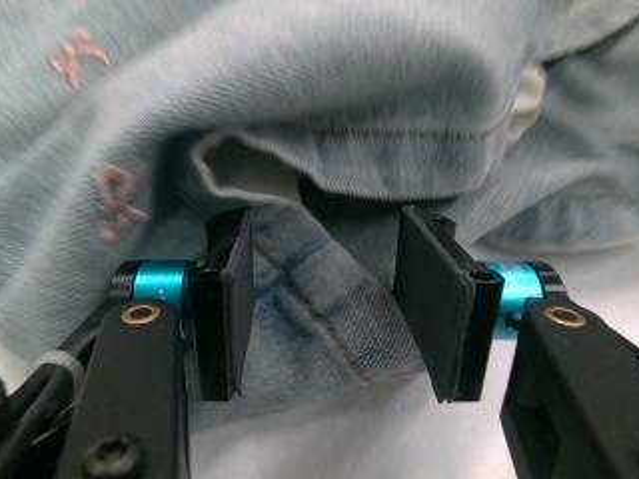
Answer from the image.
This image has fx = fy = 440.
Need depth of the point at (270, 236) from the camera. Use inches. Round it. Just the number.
4
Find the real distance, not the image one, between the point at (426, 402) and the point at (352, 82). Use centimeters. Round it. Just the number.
9
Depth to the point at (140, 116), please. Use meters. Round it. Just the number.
0.09
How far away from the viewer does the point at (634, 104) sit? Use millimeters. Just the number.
168
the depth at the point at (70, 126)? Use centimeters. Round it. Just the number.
10
